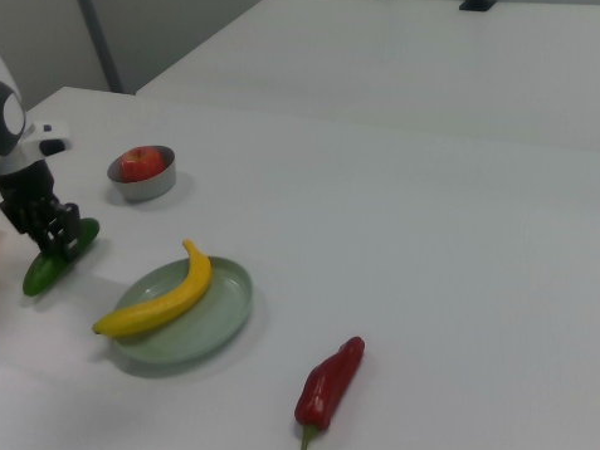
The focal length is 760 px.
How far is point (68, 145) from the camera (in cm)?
108.6
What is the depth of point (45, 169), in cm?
111.0
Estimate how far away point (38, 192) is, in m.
1.099
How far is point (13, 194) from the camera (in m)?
1.086
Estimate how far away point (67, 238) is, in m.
1.138
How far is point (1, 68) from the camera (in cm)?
102.1
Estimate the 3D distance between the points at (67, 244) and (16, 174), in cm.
13.8
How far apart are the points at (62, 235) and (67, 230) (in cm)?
2.8
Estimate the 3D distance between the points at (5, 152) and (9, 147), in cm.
0.8
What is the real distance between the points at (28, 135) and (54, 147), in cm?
3.8
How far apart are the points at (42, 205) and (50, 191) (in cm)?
2.4
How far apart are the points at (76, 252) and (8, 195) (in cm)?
14.0
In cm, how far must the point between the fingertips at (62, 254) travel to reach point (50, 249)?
2.4
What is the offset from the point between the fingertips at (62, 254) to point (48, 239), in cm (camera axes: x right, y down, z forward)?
-2.3, -2.3, 0.3
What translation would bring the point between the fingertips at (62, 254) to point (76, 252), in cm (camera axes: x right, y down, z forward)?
2.9, -0.6, -1.9
